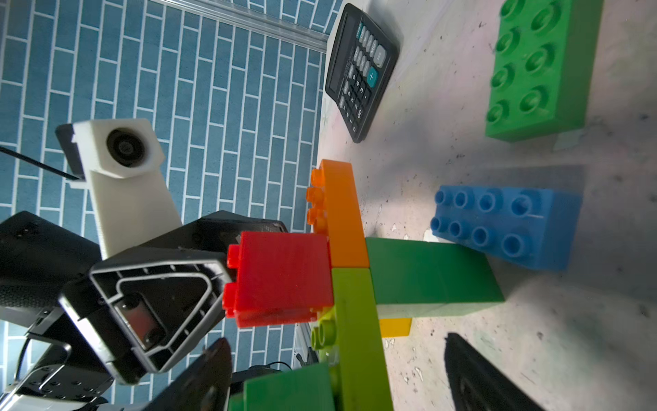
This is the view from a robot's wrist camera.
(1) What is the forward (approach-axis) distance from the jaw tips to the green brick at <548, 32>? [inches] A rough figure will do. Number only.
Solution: 2
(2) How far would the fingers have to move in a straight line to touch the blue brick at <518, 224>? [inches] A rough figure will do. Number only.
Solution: 4
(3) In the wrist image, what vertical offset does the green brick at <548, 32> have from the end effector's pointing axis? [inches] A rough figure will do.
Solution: 4 up
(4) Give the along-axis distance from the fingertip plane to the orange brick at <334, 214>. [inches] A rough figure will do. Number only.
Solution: 2
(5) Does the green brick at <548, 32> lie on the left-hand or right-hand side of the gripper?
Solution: right
